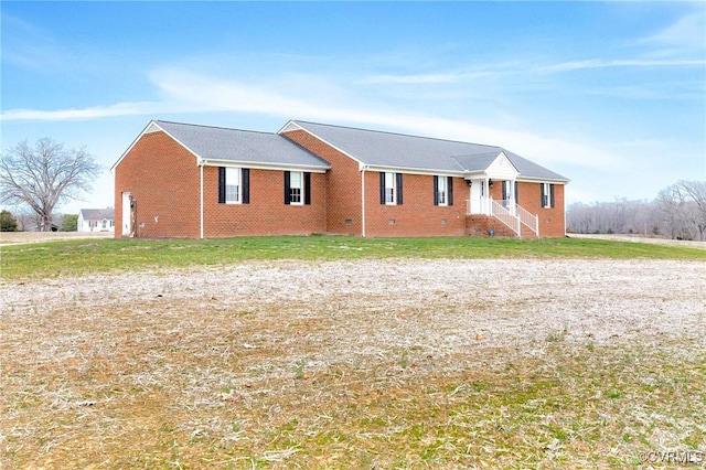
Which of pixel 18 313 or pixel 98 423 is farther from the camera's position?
pixel 18 313

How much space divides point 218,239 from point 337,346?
54.9ft

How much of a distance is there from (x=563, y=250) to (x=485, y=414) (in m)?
18.5

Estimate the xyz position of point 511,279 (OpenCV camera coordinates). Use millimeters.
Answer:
(3440, 971, 13242)

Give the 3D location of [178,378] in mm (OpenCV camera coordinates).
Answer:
(-1532, 1261, 5340)

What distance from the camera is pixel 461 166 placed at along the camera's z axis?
102 feet

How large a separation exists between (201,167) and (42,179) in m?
42.1

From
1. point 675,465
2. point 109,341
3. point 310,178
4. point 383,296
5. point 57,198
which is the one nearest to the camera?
point 675,465

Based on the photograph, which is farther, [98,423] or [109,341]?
[109,341]

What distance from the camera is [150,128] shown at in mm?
26656

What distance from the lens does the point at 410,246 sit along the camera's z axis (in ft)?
67.8

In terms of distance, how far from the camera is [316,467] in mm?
3635

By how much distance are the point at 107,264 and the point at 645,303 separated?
11731 millimetres

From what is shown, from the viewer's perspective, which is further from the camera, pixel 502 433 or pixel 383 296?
pixel 383 296

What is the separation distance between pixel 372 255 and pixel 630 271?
6.90 meters

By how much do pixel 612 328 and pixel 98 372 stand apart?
6.02 metres

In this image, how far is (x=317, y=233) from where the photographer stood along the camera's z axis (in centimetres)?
2725

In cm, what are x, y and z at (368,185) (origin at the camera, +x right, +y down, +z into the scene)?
(69, -213, 2645)

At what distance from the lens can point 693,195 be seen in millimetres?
68000

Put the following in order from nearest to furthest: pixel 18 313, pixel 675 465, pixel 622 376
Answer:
1. pixel 675 465
2. pixel 622 376
3. pixel 18 313

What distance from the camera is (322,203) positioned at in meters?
27.5

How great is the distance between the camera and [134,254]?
16938 mm

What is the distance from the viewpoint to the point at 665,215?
67.4 meters
